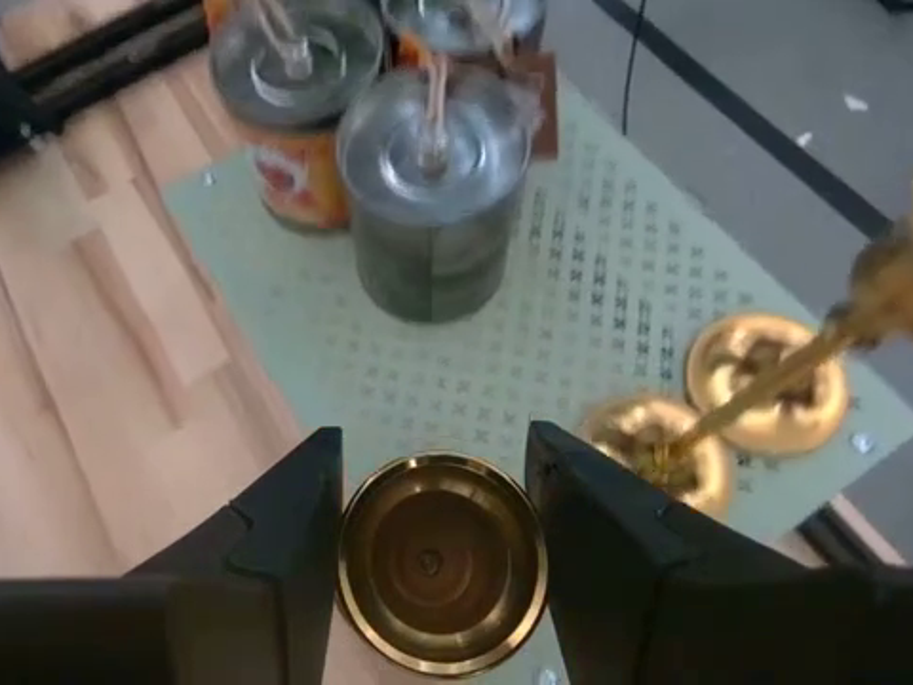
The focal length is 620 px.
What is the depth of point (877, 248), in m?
0.114
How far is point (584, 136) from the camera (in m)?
0.339
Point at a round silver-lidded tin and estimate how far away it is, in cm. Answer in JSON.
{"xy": [436, 217], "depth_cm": 22.9}
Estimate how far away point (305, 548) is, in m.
0.071
